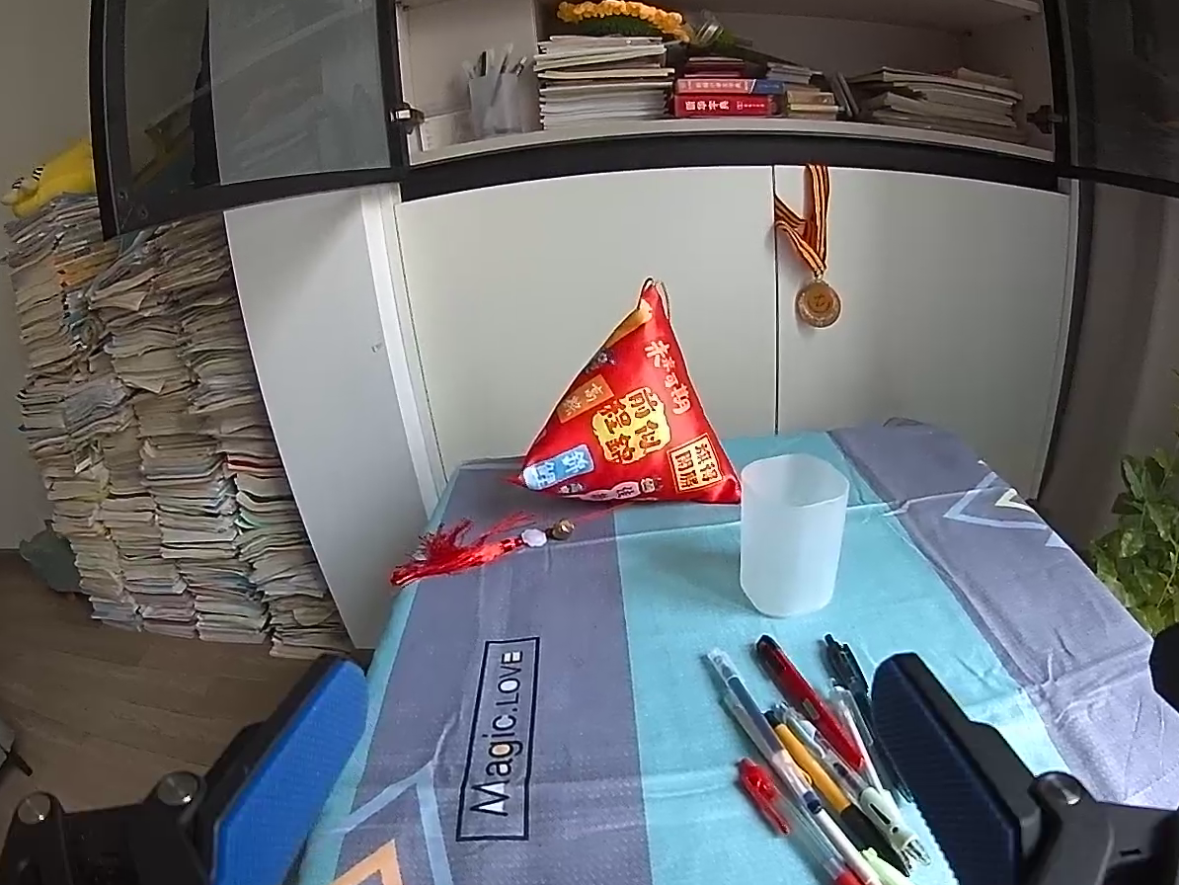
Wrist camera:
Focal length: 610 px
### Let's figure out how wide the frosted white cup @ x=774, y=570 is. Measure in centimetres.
7 centimetres

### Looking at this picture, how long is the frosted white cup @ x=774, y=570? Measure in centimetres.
12 centimetres

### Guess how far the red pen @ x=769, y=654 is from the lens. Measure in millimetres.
376 millimetres

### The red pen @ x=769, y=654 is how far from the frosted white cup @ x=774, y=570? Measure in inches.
2 inches

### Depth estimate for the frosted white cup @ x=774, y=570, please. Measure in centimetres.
40 centimetres

